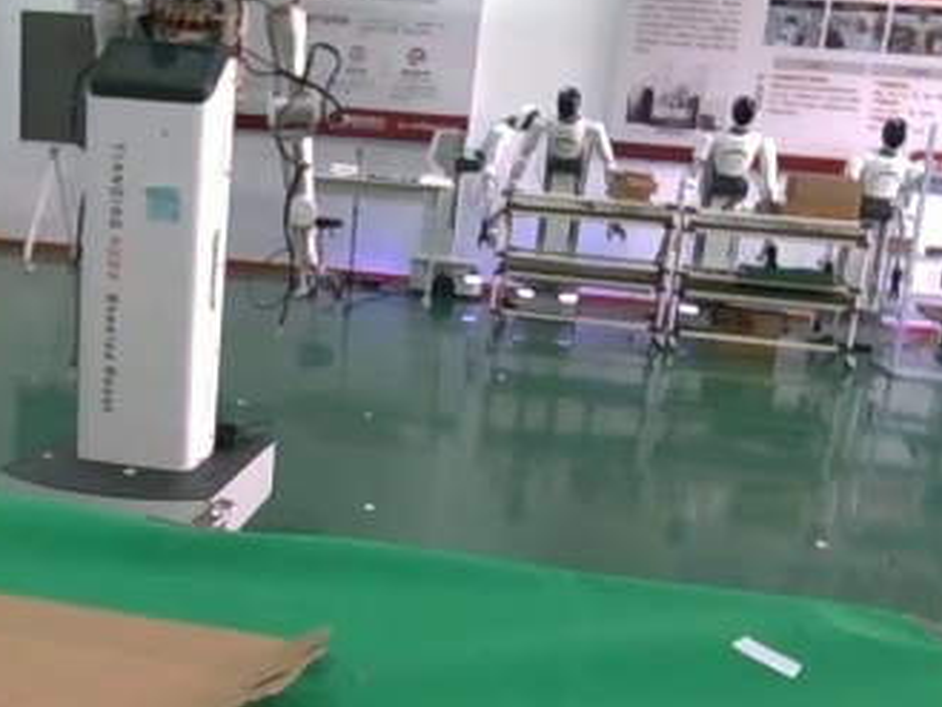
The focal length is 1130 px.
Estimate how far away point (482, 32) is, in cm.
614.7
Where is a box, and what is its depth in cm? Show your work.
Pixel: (817, 198)
Endpoints: (789, 194), (860, 200)
Size in pixels = √((860 - 789)² + (200 - 194)²) = 71 px
Physical size ≈ 34.0 cm
Depth = focal length · physical size / size in pixels = 1130 · 34.0 / 71 = 541.1 cm
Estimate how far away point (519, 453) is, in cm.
390.9
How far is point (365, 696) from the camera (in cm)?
58.9
